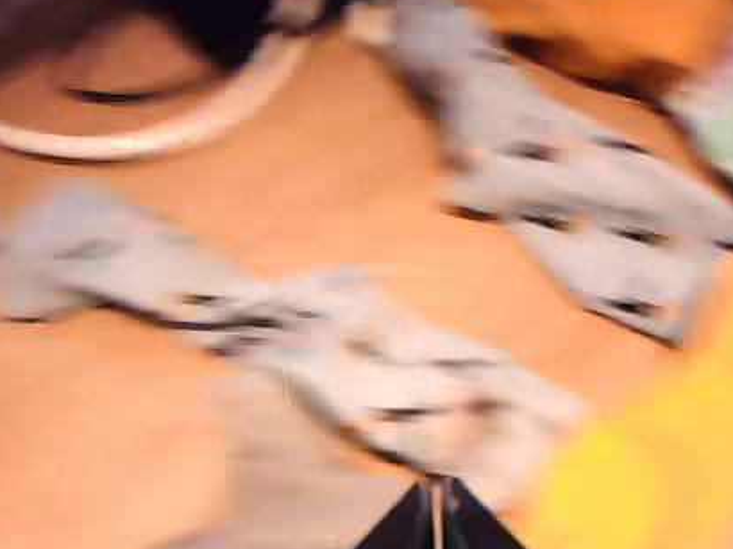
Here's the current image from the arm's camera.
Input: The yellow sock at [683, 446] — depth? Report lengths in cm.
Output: Maybe 28.4 cm.
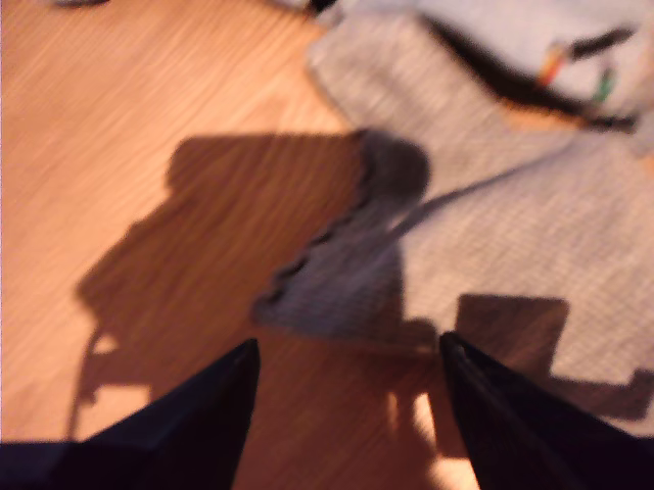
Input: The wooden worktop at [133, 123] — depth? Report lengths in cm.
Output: Maybe 18.5 cm.
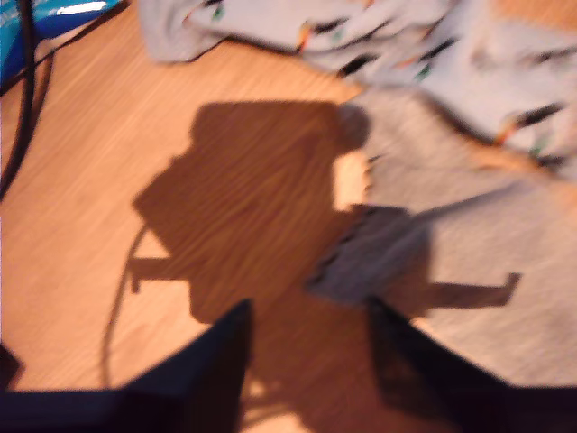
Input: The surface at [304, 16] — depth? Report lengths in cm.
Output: Maybe 20.2 cm.
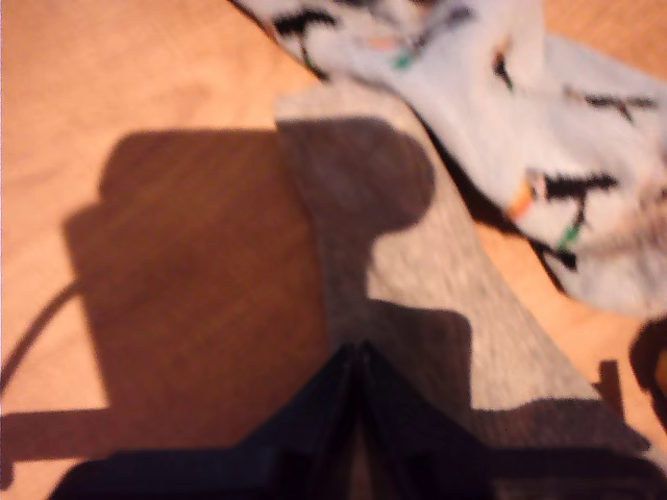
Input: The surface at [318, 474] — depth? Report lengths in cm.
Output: Maybe 7.9 cm.
